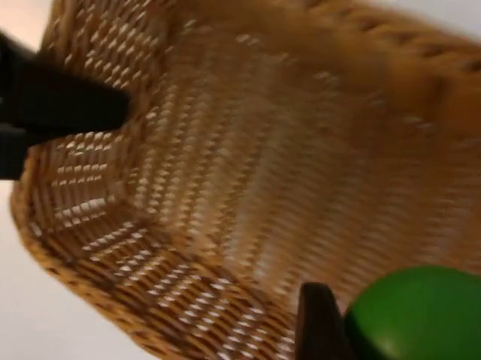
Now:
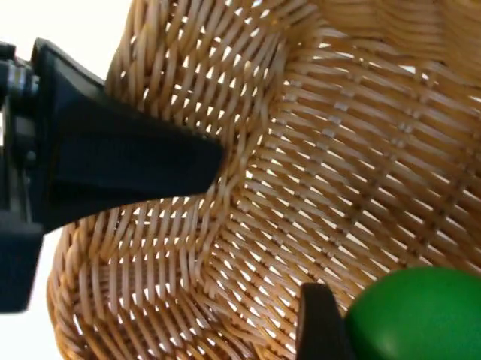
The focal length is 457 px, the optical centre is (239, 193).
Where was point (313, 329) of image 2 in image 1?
on the gripper
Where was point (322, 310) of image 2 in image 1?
on the gripper
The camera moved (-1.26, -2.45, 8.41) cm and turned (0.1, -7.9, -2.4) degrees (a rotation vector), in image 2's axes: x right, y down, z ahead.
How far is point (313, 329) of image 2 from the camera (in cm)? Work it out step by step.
In image 1: it moves with the camera, so can't triangulate
Depth by eye: about 9.3 cm
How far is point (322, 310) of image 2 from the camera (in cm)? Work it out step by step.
In image 1: it moves with the camera, so can't triangulate
Depth by eye: about 10.0 cm
